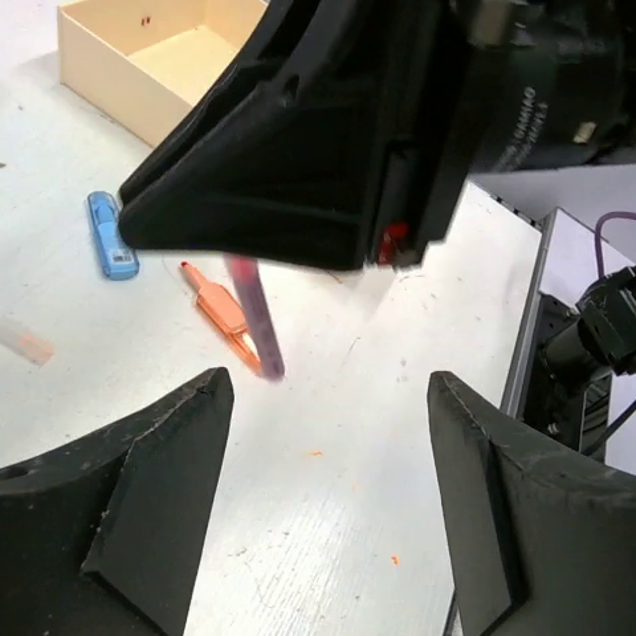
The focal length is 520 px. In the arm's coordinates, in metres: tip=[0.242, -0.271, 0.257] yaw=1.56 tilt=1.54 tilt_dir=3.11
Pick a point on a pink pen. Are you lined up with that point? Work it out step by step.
Pink pen: pixel (243, 270)
Where the gripper would land if lowered vertically: (185, 561)
Gap right in the image ≈ -0.026 m (measured parallel to the ground, though from here the point appears right of the landing spot)
Gap up in the image ≈ 0.055 m
Image right, in the arm's axes = (cos(yaw), sin(yaw)) = (cos(1.56), sin(1.56)) = (0.011, 1.000)
Image up, in the arm's axes = (-sin(yaw), cos(yaw)) = (-1.000, 0.011)
Move = gap right × image right + gap up × image up = -0.026 × (0.011, 1.000) + 0.055 × (-1.000, 0.011) = (-0.055, -0.025) m
Target = tip + move = (0.242, -0.271) + (-0.055, -0.025) = (0.187, -0.296) m
Length of the move = √((-0.055)² + (-0.025)²) = 0.060 m
Lined up (within 0.02 m)? 0.060 ≥ 0.02, so no
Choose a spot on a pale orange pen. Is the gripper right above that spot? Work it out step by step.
Pale orange pen: pixel (216, 301)
Where the gripper would land if lowered vertically: (185, 561)
Gap right in the image ≈ -0.014 m (measured parallel to the ground, though from here the point appears right of the landing spot)
Gap up in the image ≈ 0.192 m
Image right, in the arm's axes = (cos(yaw), sin(yaw)) = (cos(1.56), sin(1.56)) = (0.011, 1.000)
Image up, in the arm's axes = (-sin(yaw), cos(yaw)) = (-1.000, 0.011)
Move = gap right × image right + gap up × image up = -0.014 × (0.011, 1.000) + 0.192 × (-1.000, 0.011) = (-0.192, -0.012) m
Target = tip + move = (0.242, -0.271) + (-0.192, -0.012) = (0.050, -0.283) m
Length of the move = √((-0.192)² + (-0.012)²) = 0.192 m
Lined up (within 0.02 m)? 0.192 ≥ 0.02, so no
